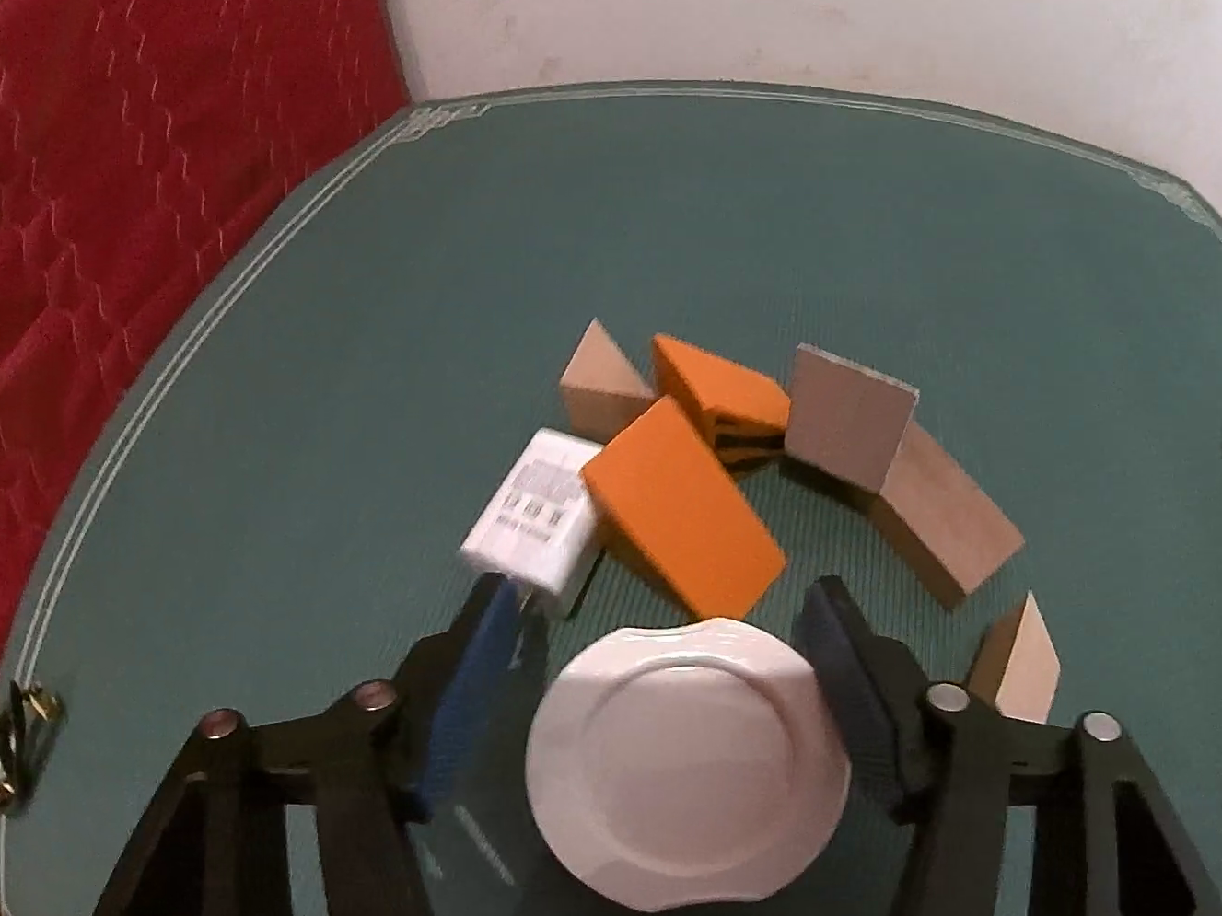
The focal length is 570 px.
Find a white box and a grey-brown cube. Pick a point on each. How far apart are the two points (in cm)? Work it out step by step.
White box: pixel (531, 524), depth ~ 13.8 cm
Grey-brown cube: pixel (848, 419), depth ~ 13.3 cm
Offset in the image plane ~ 8.2 cm
Depth offset = 13.8 - 13.3 = 0.5 cm
Straight-line distance = sqrt(offset in the image plane**2 + depth offset**2) = sqrt(8.2**2 + 0.5**2) = 8.2 cm
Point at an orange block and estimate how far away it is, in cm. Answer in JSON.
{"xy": [682, 516], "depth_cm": 13.4}
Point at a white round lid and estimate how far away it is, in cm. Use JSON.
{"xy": [690, 761], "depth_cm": 8.9}
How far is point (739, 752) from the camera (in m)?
0.09
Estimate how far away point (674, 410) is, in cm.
13.4
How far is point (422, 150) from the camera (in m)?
0.36
